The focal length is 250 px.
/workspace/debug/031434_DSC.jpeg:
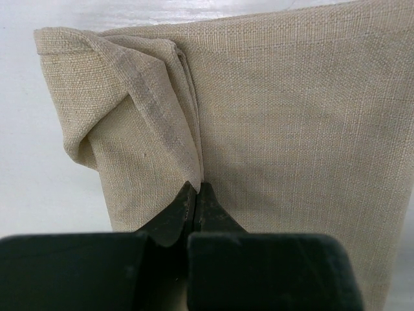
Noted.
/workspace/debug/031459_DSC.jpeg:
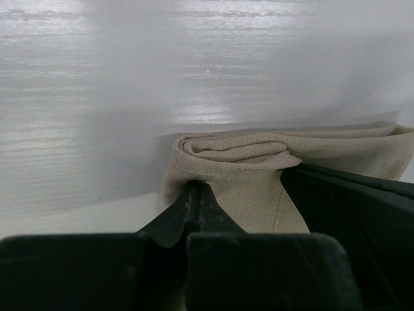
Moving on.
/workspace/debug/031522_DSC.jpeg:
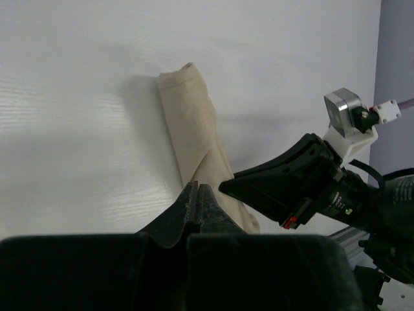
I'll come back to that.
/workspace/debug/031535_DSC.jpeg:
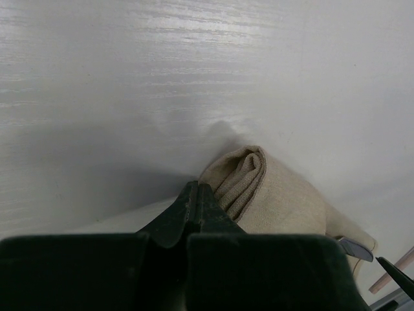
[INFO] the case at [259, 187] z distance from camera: 5.4 inches
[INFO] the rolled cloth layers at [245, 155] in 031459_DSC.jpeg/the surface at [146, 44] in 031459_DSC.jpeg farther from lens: the rolled cloth layers at [245, 155] in 031459_DSC.jpeg
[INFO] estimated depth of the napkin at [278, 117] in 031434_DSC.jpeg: 5.1 inches
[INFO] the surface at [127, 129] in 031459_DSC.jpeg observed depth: 5.0 inches
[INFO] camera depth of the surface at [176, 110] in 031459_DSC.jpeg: 5.1 inches
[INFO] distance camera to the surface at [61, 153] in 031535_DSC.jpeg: 4.3 inches
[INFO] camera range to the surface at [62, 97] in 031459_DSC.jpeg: 4.4 inches
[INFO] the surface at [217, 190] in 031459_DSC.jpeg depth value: 5.9 inches
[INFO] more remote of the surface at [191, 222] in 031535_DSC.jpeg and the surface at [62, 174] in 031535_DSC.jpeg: the surface at [62, 174] in 031535_DSC.jpeg
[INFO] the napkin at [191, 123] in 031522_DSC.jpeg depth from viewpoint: 11.2 inches
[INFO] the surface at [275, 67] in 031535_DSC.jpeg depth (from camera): 5.4 inches
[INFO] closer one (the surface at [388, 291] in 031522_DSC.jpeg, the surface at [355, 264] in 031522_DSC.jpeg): the surface at [388, 291] in 031522_DSC.jpeg
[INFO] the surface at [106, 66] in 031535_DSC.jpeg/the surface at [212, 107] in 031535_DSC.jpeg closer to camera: the surface at [106, 66] in 031535_DSC.jpeg
